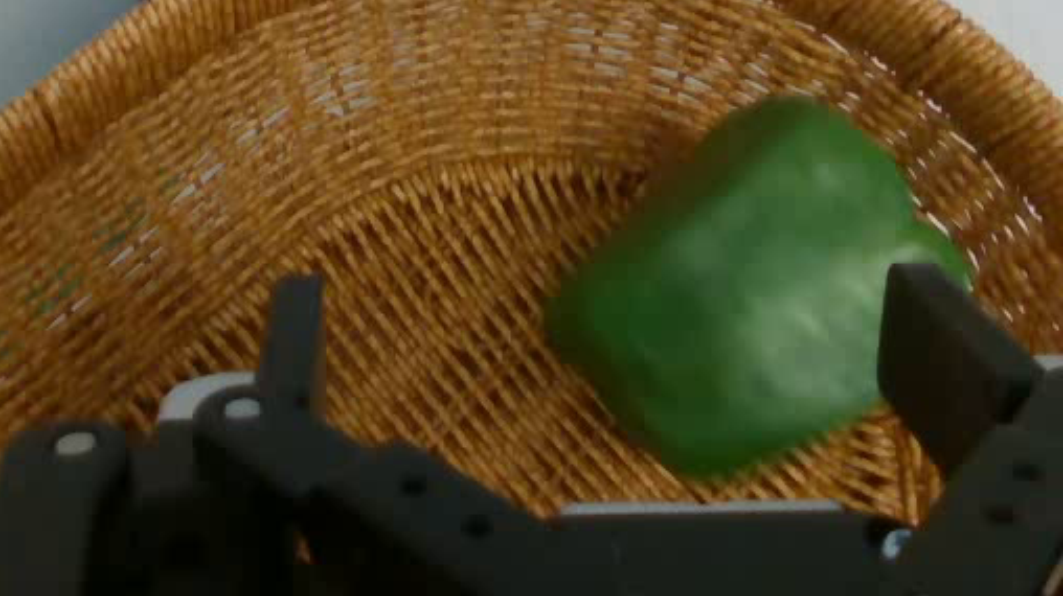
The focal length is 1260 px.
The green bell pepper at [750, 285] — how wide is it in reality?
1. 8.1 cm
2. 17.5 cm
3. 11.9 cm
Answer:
1
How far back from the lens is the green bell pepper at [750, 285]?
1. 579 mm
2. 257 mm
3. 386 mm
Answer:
2
